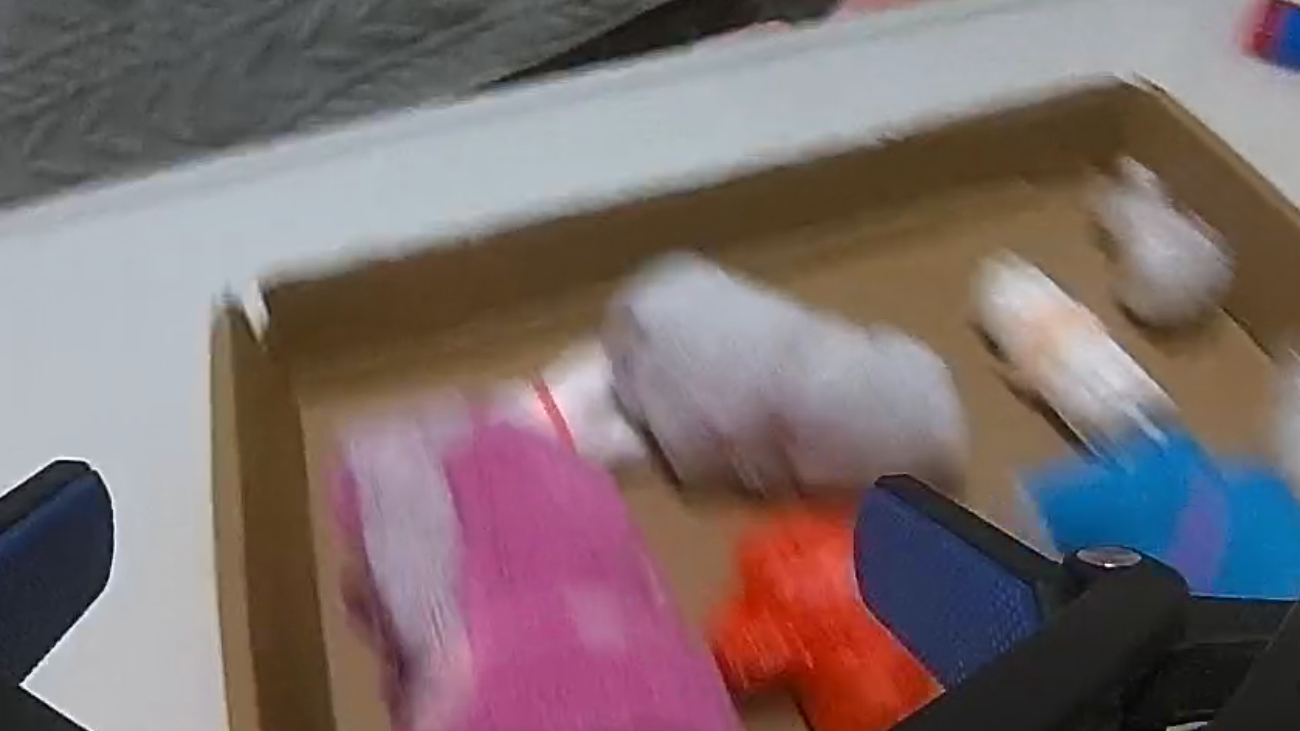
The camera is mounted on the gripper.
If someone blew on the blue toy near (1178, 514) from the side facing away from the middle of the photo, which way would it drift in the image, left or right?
left

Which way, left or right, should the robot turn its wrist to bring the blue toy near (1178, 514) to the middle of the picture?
right

